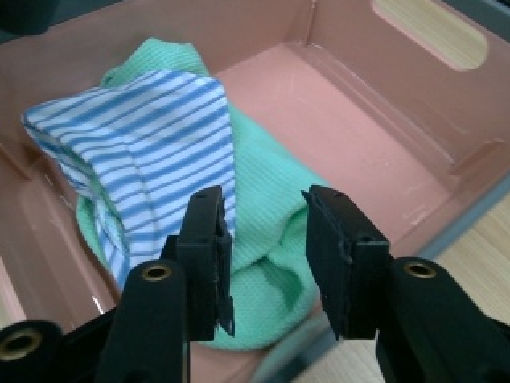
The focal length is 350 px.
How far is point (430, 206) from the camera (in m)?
0.218
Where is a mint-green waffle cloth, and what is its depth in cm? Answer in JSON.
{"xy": [272, 282], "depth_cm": 18.4}
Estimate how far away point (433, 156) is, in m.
0.235
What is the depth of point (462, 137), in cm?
22.0
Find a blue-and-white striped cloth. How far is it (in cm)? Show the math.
Location: (135, 137)
Opposite edges: (82, 195), (229, 125)
Size in pixels = √((229 − 82)² + (195 − 125)²) = 163 px
Physical size ≈ 9.0 cm
Depth = focal length × physical size ÷ size in pixels = 350 × 9.0 ÷ 163 = 19.3 cm
